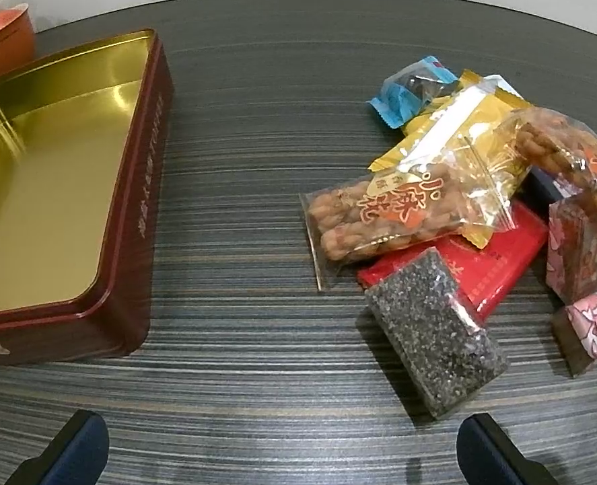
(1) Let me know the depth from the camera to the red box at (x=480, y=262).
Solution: roughly 189 mm
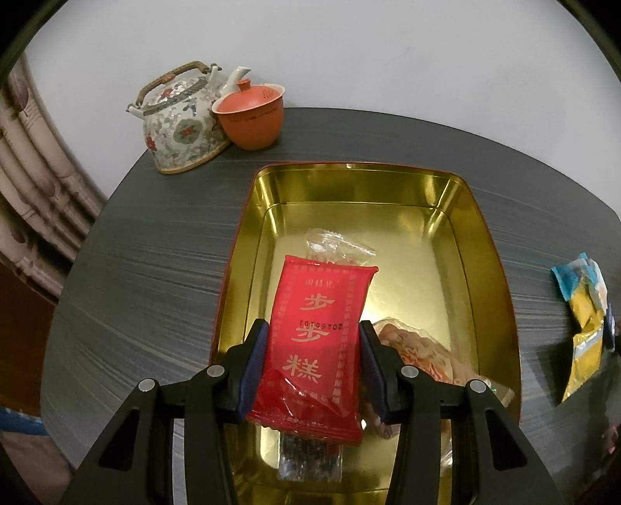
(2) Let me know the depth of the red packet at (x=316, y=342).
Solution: roughly 110 mm
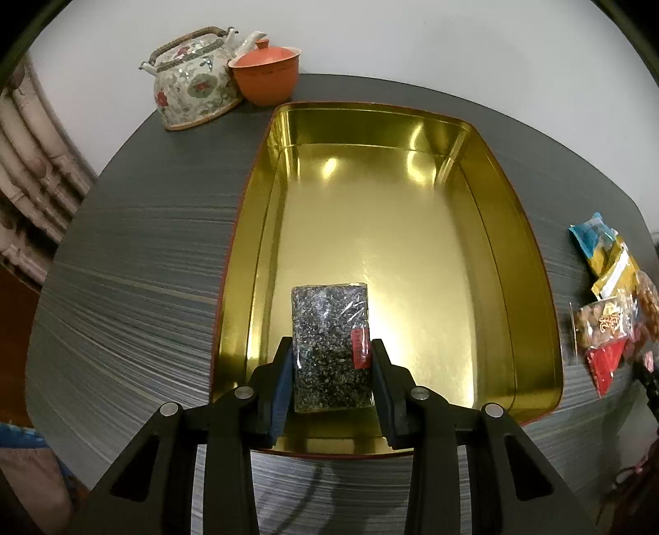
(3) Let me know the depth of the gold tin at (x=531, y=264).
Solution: roughly 126 mm
